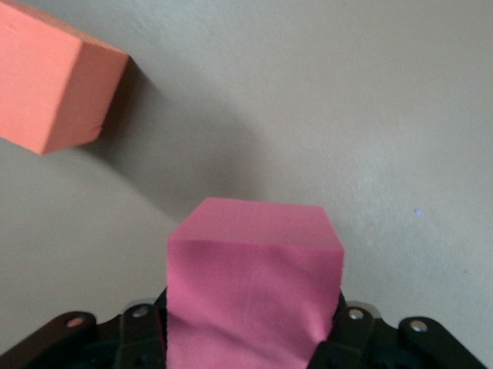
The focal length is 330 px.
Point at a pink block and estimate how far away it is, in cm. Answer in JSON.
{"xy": [254, 266], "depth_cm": 11.0}
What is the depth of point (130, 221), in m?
0.24
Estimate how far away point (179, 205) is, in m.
0.24
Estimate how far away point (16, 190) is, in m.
0.23
